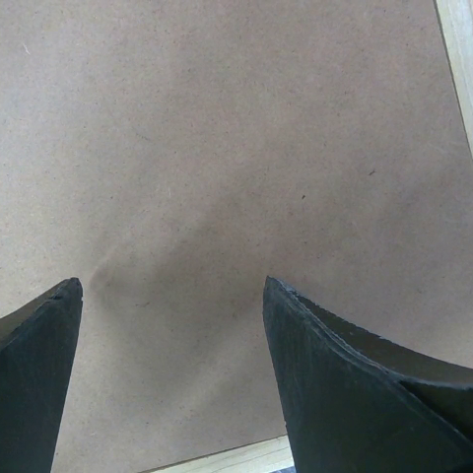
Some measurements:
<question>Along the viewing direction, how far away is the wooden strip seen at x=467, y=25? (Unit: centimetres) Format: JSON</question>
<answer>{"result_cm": 13.9}</answer>
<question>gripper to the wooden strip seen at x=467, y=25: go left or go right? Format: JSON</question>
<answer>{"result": "right"}</answer>
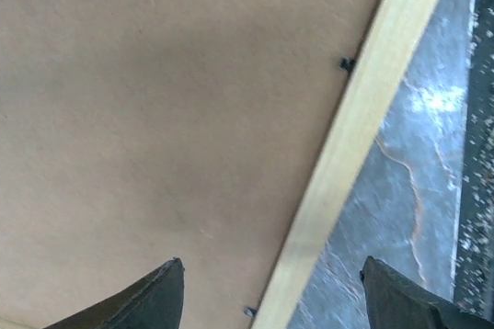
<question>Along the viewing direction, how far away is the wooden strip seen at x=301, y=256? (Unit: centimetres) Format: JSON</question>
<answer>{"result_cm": 17.4}</answer>
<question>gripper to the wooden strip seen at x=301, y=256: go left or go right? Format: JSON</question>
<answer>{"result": "right"}</answer>
